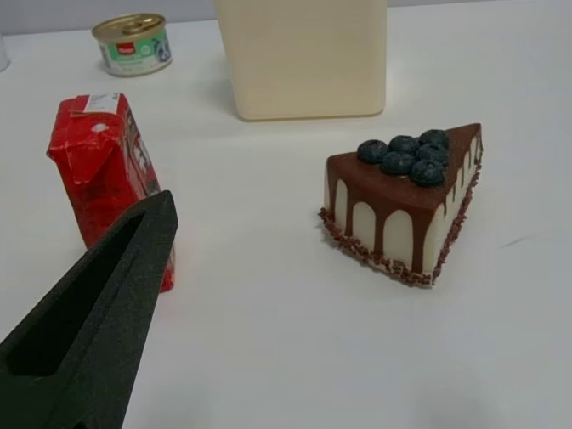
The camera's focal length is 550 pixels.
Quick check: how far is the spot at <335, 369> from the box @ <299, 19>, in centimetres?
About 24.3 cm.
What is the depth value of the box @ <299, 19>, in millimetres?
About 375 mm from the camera.
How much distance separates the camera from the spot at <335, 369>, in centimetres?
It's 23.2 cm away.
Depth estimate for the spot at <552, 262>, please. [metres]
It's 0.266 m away.
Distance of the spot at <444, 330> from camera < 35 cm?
Yes
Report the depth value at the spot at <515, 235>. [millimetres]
The spot at <515, 235> sits about 286 mm away.
